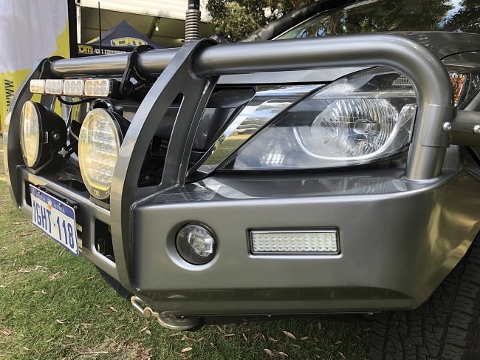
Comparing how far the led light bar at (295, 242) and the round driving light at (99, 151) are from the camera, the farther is the round driving light.
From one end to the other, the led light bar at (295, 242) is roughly 0.19 meters.
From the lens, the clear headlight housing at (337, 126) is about 1.60 meters away.
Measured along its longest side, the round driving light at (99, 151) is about 0.22 meters.
